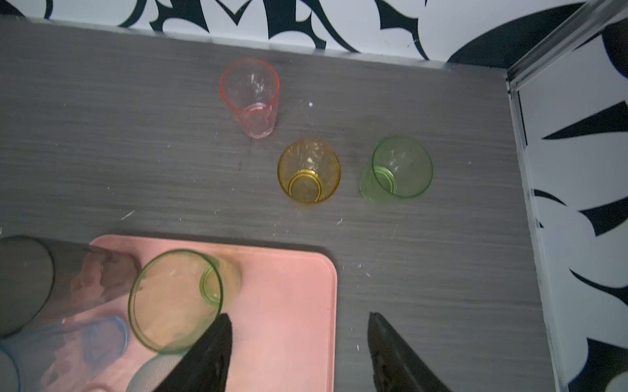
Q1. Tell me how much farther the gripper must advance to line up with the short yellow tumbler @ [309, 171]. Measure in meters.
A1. Looking down the gripper's axis, the fingertips are behind the short yellow tumbler @ [309, 171] by 0.293 m.

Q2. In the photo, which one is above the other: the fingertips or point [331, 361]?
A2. The fingertips appear above point [331, 361] in the photo.

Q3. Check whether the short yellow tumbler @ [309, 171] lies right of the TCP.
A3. yes

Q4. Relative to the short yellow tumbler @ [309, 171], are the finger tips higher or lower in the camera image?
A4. The finger tips are lower in the camera image.

